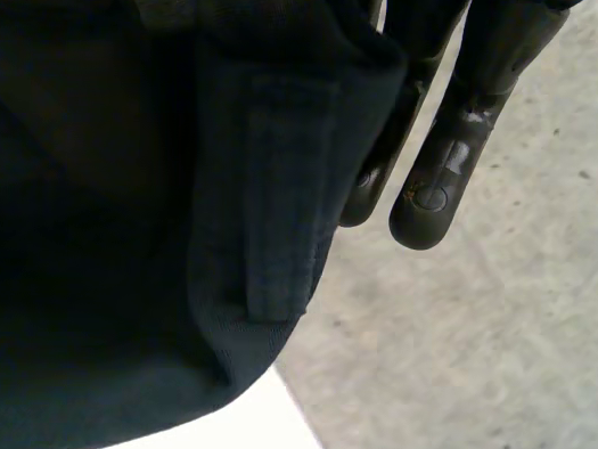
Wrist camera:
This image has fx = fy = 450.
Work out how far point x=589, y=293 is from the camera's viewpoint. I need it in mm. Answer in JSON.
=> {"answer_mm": 526}
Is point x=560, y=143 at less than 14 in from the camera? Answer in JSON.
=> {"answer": false}
